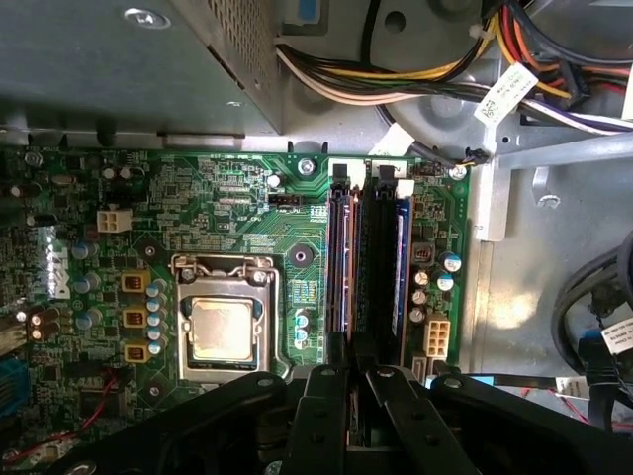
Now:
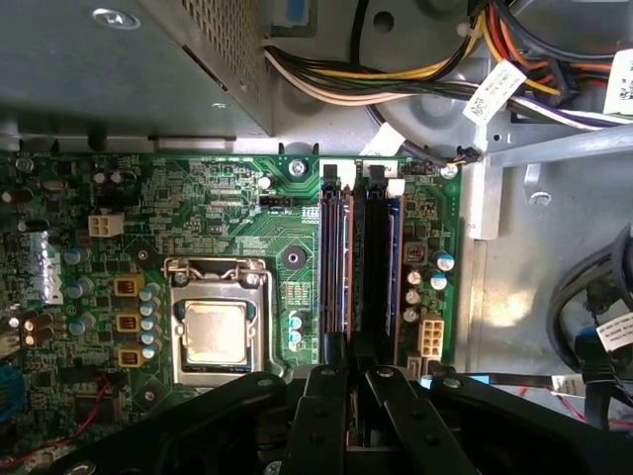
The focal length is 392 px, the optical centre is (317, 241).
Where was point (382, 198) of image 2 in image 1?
[391, 198]
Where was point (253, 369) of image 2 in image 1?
[258, 367]
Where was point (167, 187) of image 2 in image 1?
[176, 184]
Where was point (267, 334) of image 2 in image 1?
[273, 332]
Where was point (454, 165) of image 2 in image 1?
[463, 167]
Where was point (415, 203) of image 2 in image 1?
[424, 204]
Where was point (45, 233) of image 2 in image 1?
[53, 227]
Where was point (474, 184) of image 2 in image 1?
[482, 186]
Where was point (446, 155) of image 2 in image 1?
[454, 156]
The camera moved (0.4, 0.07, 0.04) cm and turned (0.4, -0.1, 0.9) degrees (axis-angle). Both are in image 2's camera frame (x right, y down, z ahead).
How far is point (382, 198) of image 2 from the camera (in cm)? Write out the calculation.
In image 1: (391, 198)
Lens distortion: small
With the camera's turn undone = (391, 198) rotated by (-0.4, 0.1, -0.9) degrees = (391, 200)
Disparity in x = 391 - 382 = 9 px, too small to triangulate
Estimated depth: about 17.3 cm
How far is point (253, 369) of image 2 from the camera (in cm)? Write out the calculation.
In image 1: (258, 367)
Lens distortion: small
With the camera's turn undone = (258, 367) rotated by (-0.4, 0.1, -0.9) degrees = (261, 371)
Disparity in x = 261 - 253 = 8 px, too small to triangulate
Estimated depth: about 19.6 cm
